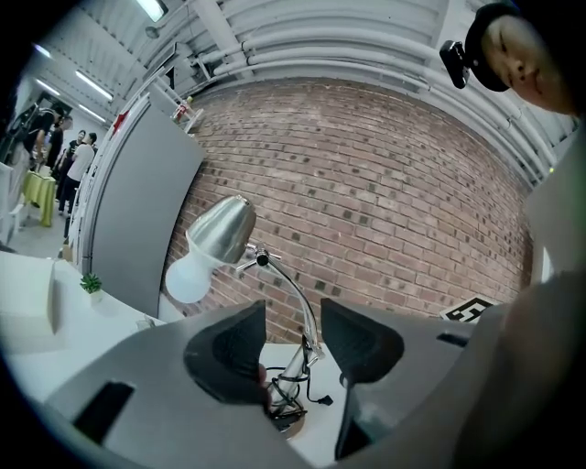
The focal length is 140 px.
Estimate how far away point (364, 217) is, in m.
0.605
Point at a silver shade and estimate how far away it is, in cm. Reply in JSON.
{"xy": [221, 232], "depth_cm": 10.9}
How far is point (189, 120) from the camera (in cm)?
92.2
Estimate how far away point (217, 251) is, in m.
0.109
